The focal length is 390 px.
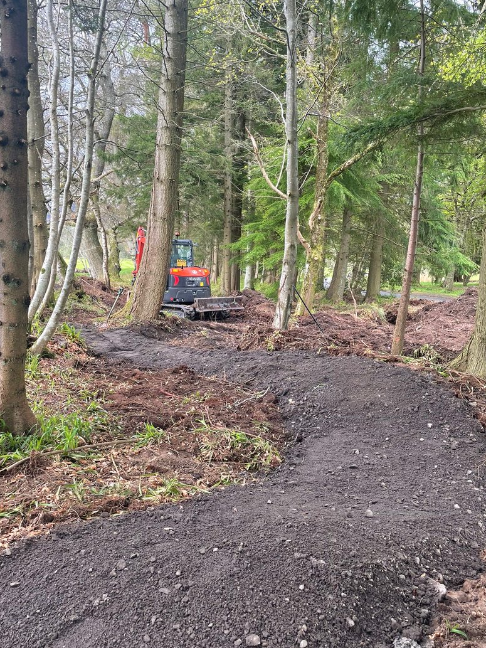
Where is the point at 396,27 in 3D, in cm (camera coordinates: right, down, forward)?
(200, -388, 496)

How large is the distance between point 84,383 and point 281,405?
90.3 inches

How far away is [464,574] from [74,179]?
30.7 ft

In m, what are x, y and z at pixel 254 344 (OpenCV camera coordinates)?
(0.19, 0.32, 6.34)

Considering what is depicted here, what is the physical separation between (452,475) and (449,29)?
5418 mm

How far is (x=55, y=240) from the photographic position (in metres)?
4.15

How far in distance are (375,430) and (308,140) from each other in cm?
809

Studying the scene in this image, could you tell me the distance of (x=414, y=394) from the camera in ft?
13.4

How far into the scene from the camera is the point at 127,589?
1.76 m

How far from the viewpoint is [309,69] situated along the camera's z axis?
769cm

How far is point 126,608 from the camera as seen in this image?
65.5 inches

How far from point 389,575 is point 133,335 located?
6.26 metres

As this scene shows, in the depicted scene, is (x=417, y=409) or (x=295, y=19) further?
(x=295, y=19)

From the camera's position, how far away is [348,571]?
1879 millimetres

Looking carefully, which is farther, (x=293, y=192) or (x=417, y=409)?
(x=293, y=192)

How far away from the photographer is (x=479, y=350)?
15.0 ft

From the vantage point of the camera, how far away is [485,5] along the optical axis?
472 cm

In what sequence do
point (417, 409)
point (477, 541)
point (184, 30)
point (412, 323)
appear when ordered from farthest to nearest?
point (412, 323)
point (184, 30)
point (417, 409)
point (477, 541)

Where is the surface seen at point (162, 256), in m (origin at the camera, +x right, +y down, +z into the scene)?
(-1.72, -1.45, 8.24)

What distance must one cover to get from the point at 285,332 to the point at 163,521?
4.63 meters

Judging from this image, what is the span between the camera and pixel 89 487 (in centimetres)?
259

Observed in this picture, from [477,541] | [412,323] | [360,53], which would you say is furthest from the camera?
[412,323]

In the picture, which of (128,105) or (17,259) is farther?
(128,105)
